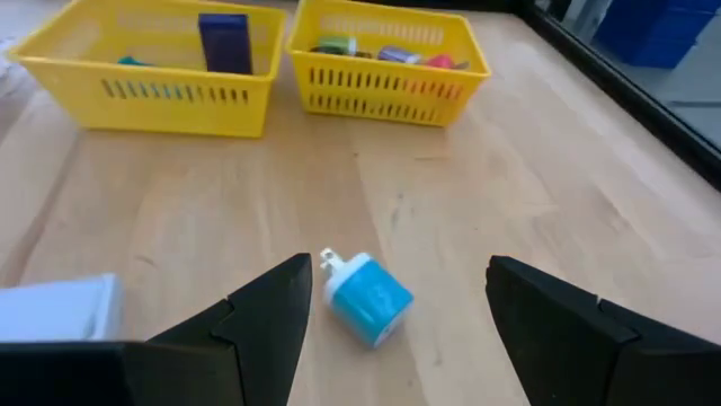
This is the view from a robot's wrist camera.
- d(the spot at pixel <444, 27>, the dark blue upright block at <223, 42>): 20 centimetres
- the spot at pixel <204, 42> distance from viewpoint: 26 centimetres
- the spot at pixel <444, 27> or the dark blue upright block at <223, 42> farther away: the spot at pixel <444, 27>
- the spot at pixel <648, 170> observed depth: 31 centimetres
